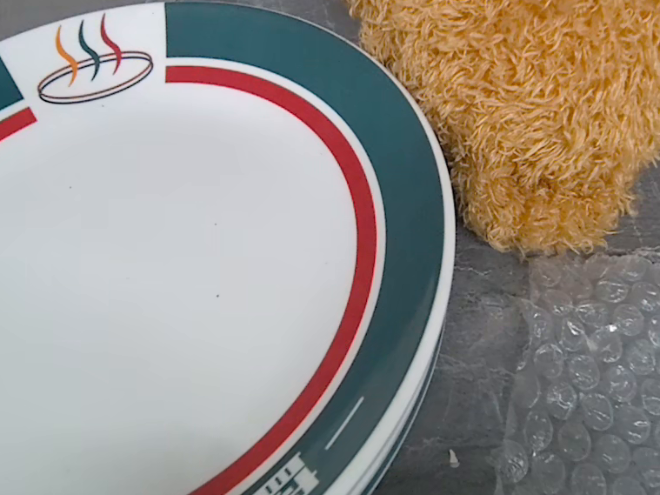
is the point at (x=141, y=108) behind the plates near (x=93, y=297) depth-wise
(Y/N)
Y

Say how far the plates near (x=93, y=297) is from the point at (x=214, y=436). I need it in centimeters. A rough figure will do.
They're about 6 cm apart.

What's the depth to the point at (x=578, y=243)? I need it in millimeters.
The depth is 180 mm.

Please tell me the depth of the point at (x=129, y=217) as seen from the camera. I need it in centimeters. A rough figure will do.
20 cm, roughly.

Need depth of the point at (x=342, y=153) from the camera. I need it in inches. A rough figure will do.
Its depth is about 7 in.

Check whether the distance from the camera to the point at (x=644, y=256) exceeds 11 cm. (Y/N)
Y

